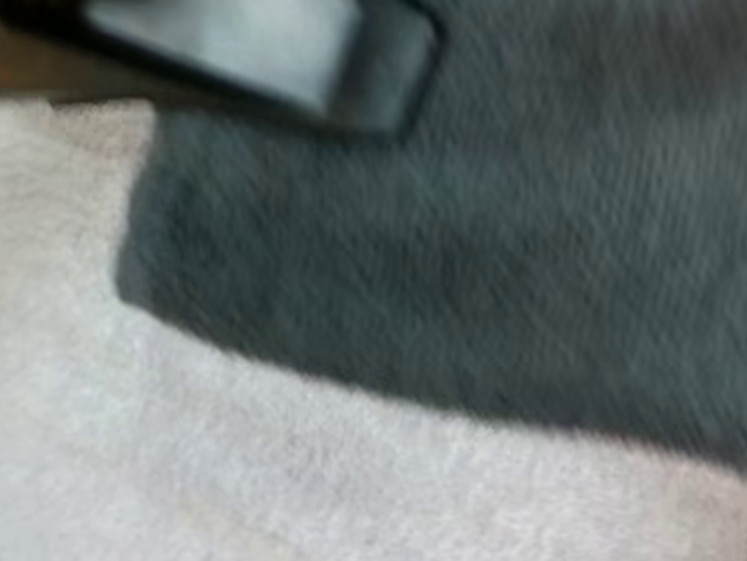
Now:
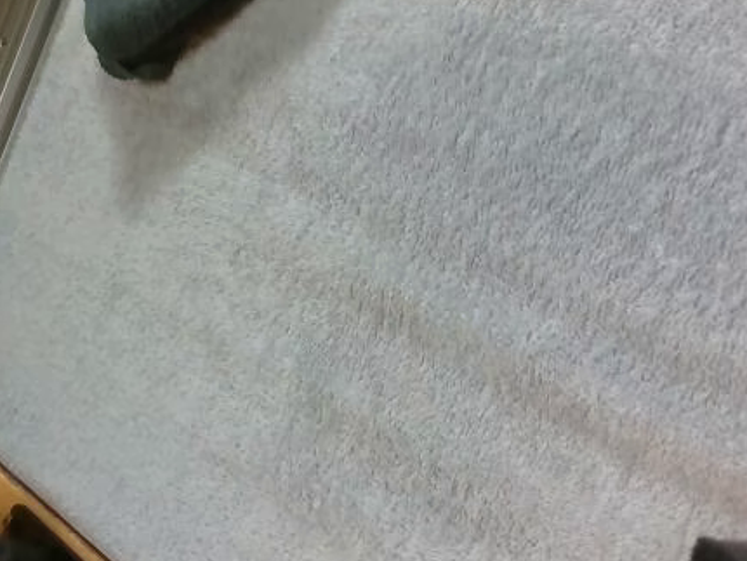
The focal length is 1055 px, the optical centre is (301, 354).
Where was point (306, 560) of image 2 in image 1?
[170, 545]
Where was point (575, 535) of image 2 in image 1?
[428, 493]
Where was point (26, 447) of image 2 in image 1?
out of view
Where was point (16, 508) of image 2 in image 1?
out of view
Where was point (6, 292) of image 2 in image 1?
out of view
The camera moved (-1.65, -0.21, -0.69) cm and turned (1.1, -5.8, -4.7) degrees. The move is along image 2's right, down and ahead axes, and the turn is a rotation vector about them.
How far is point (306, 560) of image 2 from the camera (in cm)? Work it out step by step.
Same point in image 1: (170, 545)
Lens distortion: small
Without the rotation = (170, 545) rotated by (-1.1, 5.8, 4.7) degrees = (261, 557)
Parallax in x = 261 - 306 = -45 px
Pixels from centre = 261 - 301 = -40 px
Depth = (focal length * move right - pixels from centre * move ahead) / parallax = (1055 * (-1.65) - (-40) * (-0.69)) / (-45) = (-1740.75 - 27.6) / (-45) = -1768.35 / (-45) = 39.3 cm
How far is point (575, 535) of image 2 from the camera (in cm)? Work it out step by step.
Same point in image 1: (428, 493)
Lens distortion: small
Without the rotation = (428, 493) rotated by (-1.1, 5.8, 4.7) degrees = (525, 531)
Parallax in x = 525 - 575 = -50 px
Pixels from centre = 525 - 301 = 224 px
Depth = (focal length * move right - pixels from centre * move ahead) / parallax = (1055 * (-1.65) - 224 * (-0.69)) / (-50) = (-1740.75 - (-154.56)) / (-50) = -1586.19 / (-50) = 31.7 cm
